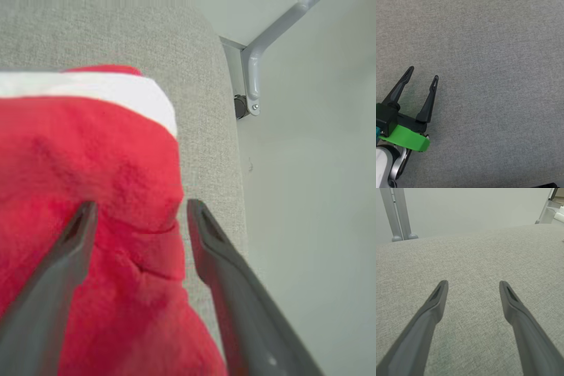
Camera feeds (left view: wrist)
Ranking the spot at pixel (64, 251) and the spot at pixel (124, 54) by depth, the farther comes out as the spot at pixel (124, 54).
Ranking the spot at pixel (188, 123) and the spot at pixel (2, 68) by depth, the farther comes out as the spot at pixel (188, 123).
Ranking the spot at pixel (153, 72) and the spot at pixel (66, 260) by depth, the farther comes out as the spot at pixel (153, 72).
The range from the camera to the spot at pixel (167, 27) is 0.220m.
